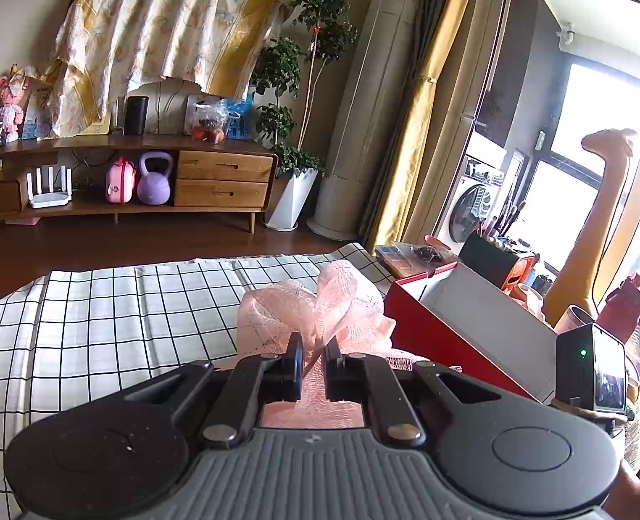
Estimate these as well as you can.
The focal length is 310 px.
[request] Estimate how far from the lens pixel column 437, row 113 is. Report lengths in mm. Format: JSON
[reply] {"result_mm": 1611}
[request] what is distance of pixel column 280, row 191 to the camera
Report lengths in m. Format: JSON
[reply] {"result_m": 1.764}
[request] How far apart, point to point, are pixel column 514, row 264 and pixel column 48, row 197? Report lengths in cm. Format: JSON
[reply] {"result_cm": 191.7}
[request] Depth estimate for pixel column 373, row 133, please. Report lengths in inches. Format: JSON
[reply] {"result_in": 67.3}
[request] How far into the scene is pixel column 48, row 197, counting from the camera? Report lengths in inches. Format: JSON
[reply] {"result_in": 44.6}
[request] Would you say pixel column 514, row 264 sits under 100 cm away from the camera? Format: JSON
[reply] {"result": true}
